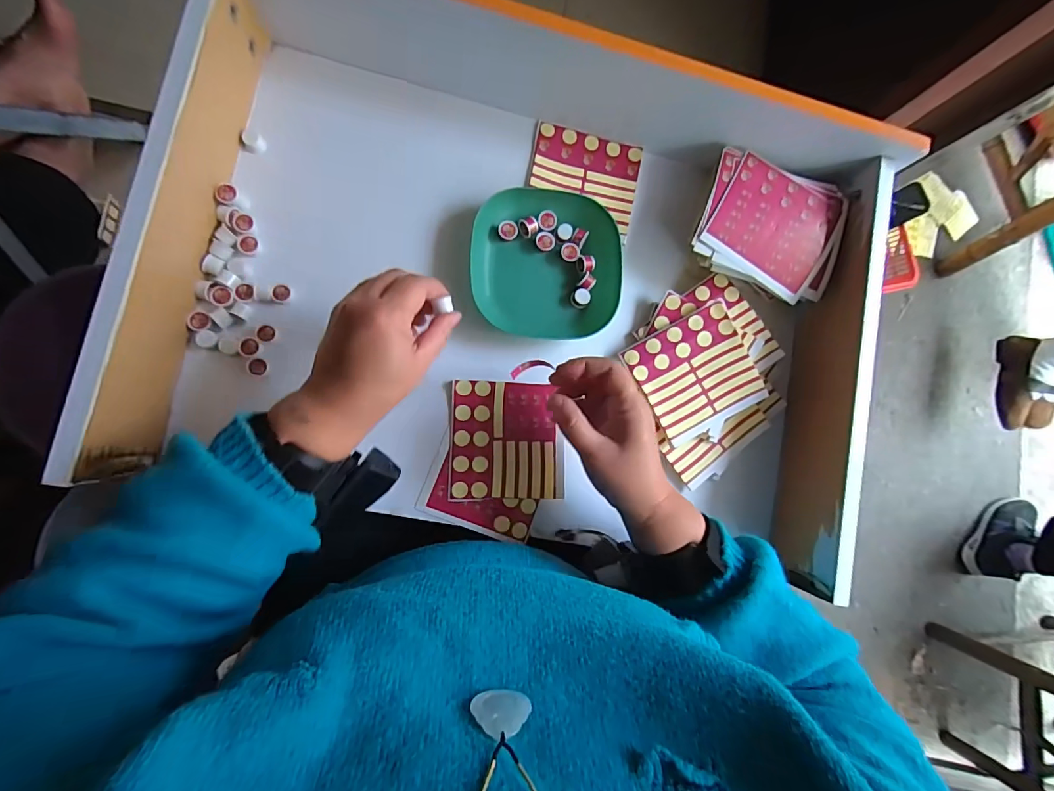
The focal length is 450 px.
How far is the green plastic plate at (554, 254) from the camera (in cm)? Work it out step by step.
Endpoints: (468, 263), (622, 263)
Actual size ≈ 14.3 cm
Size in pixels = 622 - 468 = 154 px
Depth = focal length * actual size / size in pixels = 450 * 14.3 / 154 = 41.8 cm
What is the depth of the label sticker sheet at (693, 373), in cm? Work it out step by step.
Endpoints: (648, 402), (746, 346)
Actual size ≈ 10.7 cm
Size in pixels = sqrt((746 - 648)^2 + (402 - 346)^2) = 113 px
Depth = focal length * actual size / size in pixels = 450 * 10.7 / 113 = 42.6 cm
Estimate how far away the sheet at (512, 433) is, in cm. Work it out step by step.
Endpoints: (505, 381), (505, 498)
Actual size ≈ 10.6 cm
Size in pixels = 498 - 381 = 117 px
Depth = focal length * actual size / size in pixels = 450 * 10.6 / 117 = 40.8 cm
